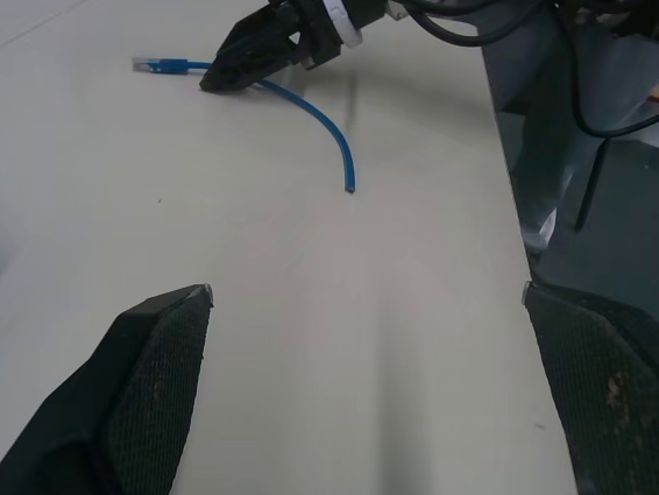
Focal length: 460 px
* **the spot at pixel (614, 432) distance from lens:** 2.7 inches
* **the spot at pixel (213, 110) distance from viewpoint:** 12.3 inches
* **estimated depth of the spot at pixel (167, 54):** 14.2 inches
